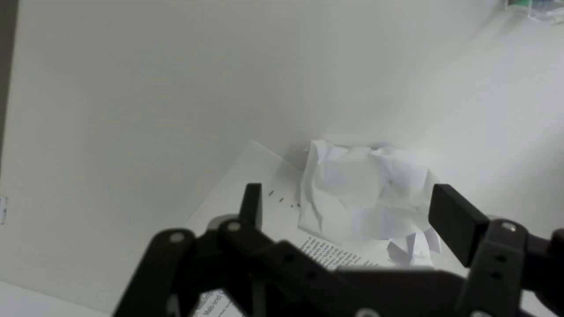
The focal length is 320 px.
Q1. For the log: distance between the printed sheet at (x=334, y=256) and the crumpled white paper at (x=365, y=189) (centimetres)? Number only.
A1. 9.0

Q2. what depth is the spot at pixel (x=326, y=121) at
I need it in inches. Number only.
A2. 7.6

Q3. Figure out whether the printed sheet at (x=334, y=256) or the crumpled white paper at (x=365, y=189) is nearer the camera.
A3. crumpled white paper

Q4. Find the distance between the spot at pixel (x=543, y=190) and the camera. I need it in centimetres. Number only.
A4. 21.8

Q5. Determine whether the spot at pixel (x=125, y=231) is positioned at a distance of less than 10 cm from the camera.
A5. No

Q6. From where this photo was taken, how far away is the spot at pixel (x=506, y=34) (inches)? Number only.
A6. 6.4

